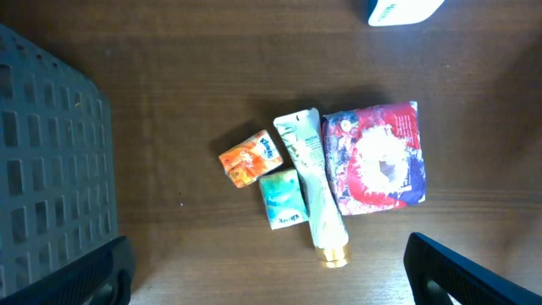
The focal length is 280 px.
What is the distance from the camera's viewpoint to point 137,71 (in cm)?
38.9

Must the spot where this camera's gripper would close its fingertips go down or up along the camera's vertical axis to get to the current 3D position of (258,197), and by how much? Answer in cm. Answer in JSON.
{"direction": "down", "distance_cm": 3.1}

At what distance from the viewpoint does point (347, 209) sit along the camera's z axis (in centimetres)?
35.3

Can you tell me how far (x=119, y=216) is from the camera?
1.287ft

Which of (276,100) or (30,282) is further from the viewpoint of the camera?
(276,100)

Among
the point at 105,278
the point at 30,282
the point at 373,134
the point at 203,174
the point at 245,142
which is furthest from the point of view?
the point at 203,174

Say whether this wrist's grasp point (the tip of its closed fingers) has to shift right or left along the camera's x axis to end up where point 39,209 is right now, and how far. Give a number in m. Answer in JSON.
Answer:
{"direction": "left", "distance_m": 0.196}

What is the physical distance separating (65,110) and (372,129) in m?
0.345

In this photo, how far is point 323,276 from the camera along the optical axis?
40.5cm

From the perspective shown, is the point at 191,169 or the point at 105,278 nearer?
the point at 105,278

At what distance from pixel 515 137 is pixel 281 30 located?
1.264 ft

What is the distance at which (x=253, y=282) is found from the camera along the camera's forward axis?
401 mm

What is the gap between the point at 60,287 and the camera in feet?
0.208

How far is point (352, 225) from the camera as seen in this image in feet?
1.327

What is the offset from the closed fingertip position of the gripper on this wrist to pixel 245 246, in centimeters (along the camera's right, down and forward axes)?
(-3.8, 10.3, 30.5)

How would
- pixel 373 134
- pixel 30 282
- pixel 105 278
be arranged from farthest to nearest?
pixel 373 134 > pixel 30 282 > pixel 105 278

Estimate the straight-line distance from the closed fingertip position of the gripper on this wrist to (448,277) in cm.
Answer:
5.3

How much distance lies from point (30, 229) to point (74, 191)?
2.91 inches

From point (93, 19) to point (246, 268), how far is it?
0.418 m

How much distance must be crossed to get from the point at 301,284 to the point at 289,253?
0.049 meters

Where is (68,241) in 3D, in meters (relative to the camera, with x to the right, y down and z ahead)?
(-0.201, 0.087, 0.269)

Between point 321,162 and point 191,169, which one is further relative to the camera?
point 191,169

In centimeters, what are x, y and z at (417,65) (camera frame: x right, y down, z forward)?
(21.5, -12.9, 40.3)

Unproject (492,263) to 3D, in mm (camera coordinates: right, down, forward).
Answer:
(335, 168, 413)

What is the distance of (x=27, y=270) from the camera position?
0.691 feet

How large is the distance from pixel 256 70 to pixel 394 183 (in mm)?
241

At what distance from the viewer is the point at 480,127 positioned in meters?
0.408
